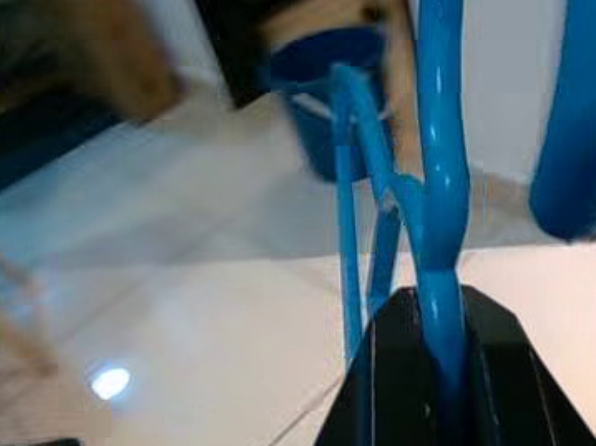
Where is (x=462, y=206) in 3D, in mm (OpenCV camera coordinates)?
(21, -2, 84)

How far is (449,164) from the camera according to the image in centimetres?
8.4

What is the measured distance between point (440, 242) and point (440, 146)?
12 millimetres

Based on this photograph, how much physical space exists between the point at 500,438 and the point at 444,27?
5.4cm

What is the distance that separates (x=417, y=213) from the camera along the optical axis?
0.095 metres

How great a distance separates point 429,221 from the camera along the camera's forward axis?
3.39 inches

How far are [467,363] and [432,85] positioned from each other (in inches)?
1.44

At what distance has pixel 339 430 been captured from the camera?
2.94 inches

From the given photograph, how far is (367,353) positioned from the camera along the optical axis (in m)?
0.083

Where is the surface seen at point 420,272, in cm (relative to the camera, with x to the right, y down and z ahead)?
(1.6, 0.7, 8.9)

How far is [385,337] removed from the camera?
3.32 inches

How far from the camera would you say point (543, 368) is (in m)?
0.078

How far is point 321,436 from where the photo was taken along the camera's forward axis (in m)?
0.076
